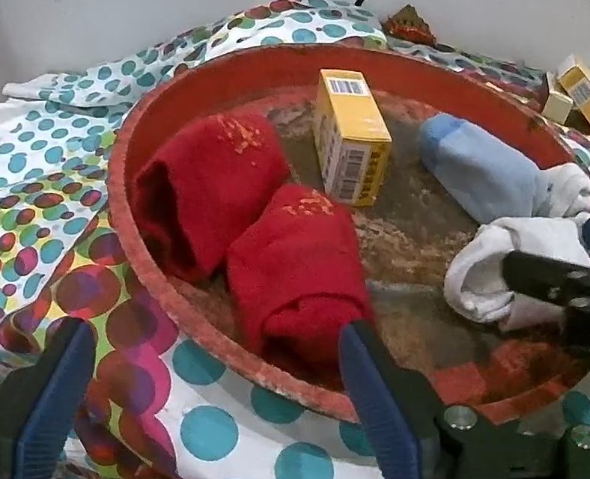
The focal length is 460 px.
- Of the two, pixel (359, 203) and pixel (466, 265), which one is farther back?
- Pixel (359, 203)
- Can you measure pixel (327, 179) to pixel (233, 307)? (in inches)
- 4 inches
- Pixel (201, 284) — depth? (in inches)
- 9 inches
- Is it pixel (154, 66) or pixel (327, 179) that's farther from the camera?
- Pixel (154, 66)
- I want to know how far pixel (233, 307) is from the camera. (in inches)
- 9 inches
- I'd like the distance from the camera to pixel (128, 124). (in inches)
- 10 inches
